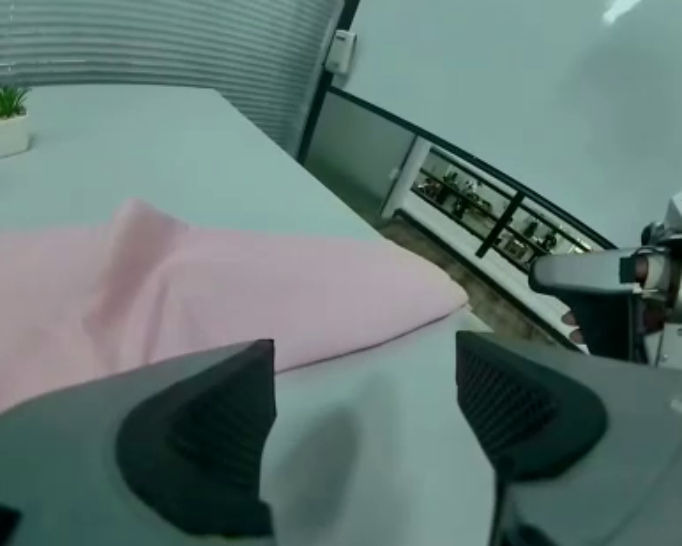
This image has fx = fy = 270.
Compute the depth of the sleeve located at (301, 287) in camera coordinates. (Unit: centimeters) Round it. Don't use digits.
Twenty-two centimetres
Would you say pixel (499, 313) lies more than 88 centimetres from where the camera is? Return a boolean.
True
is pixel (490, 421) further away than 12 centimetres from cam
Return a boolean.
False
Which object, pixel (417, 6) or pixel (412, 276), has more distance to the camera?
Pixel (417, 6)
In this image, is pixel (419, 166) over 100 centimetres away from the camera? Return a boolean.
True
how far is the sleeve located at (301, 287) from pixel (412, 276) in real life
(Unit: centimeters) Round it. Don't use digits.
Twelve centimetres
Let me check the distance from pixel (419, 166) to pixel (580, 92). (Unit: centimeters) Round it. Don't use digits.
One hundred forty-five centimetres
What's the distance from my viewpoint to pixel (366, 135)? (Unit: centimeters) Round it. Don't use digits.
One hundred thirty-one centimetres
